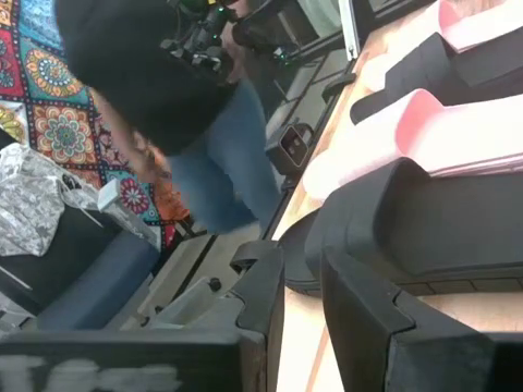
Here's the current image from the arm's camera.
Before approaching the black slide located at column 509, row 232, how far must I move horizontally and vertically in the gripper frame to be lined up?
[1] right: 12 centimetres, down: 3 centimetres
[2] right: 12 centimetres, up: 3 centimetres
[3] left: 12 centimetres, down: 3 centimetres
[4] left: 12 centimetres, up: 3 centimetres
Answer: [1] right: 12 centimetres, down: 3 centimetres
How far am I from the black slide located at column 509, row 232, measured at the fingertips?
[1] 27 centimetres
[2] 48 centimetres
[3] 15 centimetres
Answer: [3] 15 centimetres
